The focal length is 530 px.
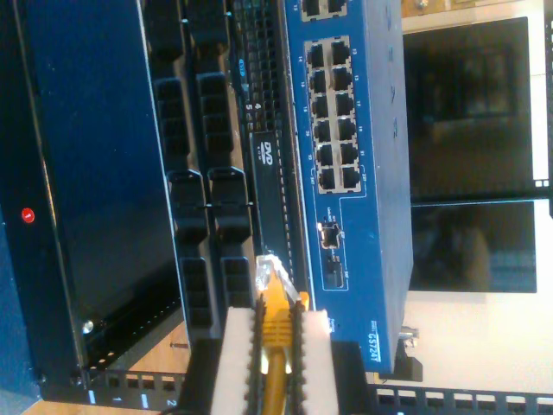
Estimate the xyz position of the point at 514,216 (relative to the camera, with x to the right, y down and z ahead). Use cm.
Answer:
(116.8, 5.5, 267.4)

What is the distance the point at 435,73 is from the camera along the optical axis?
8.633ft

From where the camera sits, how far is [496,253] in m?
2.73

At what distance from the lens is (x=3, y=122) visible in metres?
0.36

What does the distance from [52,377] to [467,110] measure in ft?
8.32

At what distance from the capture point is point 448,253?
280.0cm

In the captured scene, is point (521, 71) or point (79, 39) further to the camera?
point (521, 71)

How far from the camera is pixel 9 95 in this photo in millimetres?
356

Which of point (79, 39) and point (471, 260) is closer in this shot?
point (79, 39)

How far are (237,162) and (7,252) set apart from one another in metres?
0.19

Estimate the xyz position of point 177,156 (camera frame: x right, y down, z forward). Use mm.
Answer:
(-64, -30, 319)

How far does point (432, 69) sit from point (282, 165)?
2526mm

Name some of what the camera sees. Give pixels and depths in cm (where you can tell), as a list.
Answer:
- yellow cable [277, 324]
- blue switch [346, 172]: 30.7 cm

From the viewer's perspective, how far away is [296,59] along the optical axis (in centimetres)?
30.2

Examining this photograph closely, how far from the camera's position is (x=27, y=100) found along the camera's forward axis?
355 millimetres

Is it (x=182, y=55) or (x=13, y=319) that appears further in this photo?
(x=13, y=319)

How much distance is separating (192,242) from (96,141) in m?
0.21

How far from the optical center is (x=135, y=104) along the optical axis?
54.3 centimetres
